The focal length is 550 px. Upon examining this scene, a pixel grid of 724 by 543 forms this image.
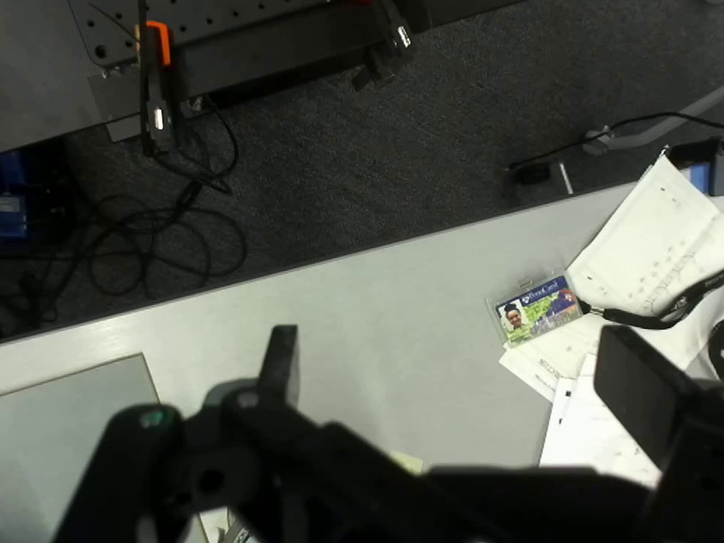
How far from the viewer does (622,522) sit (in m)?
0.09

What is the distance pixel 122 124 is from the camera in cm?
112.7

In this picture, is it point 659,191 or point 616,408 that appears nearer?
point 616,408

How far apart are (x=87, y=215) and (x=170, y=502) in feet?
4.14

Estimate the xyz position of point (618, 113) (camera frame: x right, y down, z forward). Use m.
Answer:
(0.614, -0.379, 1.358)

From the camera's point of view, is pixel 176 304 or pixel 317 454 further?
pixel 176 304

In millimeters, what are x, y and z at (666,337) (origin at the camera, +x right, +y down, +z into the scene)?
(364, 79, 681)

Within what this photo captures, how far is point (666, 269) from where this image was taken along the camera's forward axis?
26.20 inches

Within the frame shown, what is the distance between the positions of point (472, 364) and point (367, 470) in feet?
1.92

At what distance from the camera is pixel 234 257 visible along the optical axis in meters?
1.27

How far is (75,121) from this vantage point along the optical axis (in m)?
0.51

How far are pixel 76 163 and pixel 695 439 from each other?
1311mm

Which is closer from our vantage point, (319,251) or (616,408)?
(616,408)

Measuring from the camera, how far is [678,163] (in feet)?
2.14

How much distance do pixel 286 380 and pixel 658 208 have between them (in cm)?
64.1

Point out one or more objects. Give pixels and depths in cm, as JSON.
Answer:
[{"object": "ID card", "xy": [539, 309], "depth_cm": 64.0}]

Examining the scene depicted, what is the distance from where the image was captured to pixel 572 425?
69.4 cm

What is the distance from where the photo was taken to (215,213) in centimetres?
123.3
